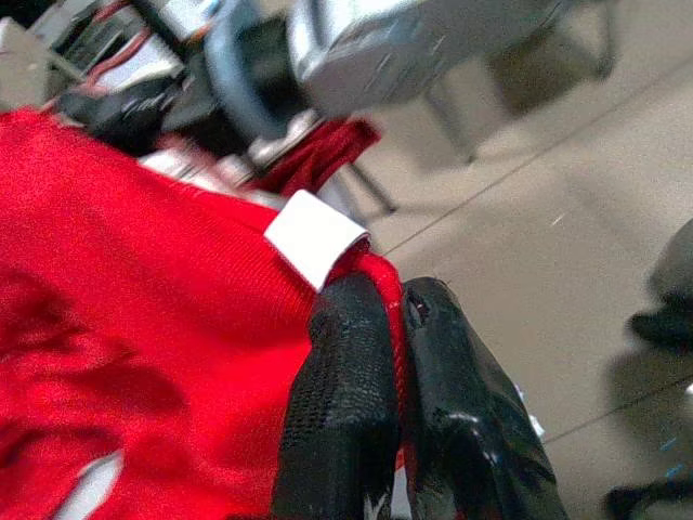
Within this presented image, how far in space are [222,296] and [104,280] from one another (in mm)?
44

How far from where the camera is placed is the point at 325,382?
61 millimetres

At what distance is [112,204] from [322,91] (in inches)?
4.10

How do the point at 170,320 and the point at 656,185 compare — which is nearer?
the point at 170,320

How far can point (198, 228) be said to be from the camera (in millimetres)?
117

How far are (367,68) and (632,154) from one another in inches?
35.46

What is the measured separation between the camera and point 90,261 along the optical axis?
13.0cm

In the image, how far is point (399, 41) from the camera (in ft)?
0.571

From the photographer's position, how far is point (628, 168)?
874 mm

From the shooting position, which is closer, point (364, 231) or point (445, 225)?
point (364, 231)

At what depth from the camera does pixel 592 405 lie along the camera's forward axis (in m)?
0.810

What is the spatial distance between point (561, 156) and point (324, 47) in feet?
2.968

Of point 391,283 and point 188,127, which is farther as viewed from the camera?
point 188,127

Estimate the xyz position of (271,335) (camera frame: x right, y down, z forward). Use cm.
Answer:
(-2.0, 1.9, 11.3)

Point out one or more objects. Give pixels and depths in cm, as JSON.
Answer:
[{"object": "white label", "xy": [314, 236], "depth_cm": 9.3}]

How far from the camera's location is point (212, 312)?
115mm

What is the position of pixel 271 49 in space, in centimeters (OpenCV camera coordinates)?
(-3.4, -9.1, 18.9)

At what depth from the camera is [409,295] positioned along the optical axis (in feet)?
0.265
